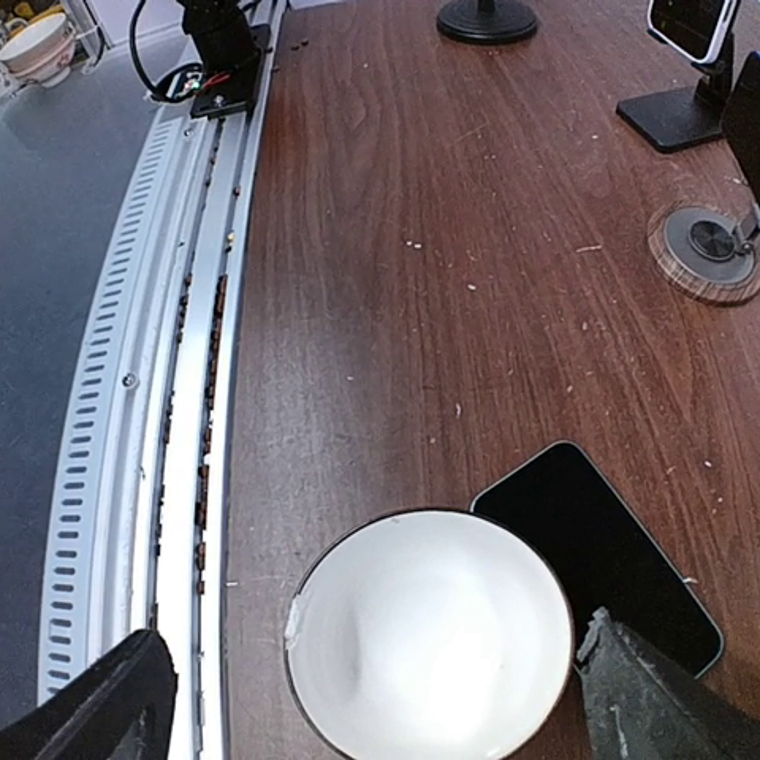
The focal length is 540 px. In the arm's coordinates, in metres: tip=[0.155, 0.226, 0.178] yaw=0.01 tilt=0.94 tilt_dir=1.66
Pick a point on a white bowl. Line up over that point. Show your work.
White bowl: at (431, 629)
Where the gripper would land: (414, 660)
Error right in the image ≈ 0.008 m
Error up in the image ≈ 0.013 m
Image right, in the arm's axes = (cos(yaw), sin(yaw)) = (cos(0.01), sin(0.01)) = (1.000, 0.010)
Image up, in the arm's axes = (-sin(yaw), cos(yaw)) = (-0.010, 1.000)
Move = error right * image right + error up * image up = 0.008 * (1.000, 0.010) + 0.013 * (-0.010, 1.000) = (0.008, 0.013) m
New position = tip + move = (0.155, 0.226) + (0.008, 0.013) = (0.163, 0.239) m
Length of the move = sqrt(0.008^2 + 0.013^2) = 0.015 m
Lined up before moving (within 0.02 m)? 0.015 < 0.02, so yes
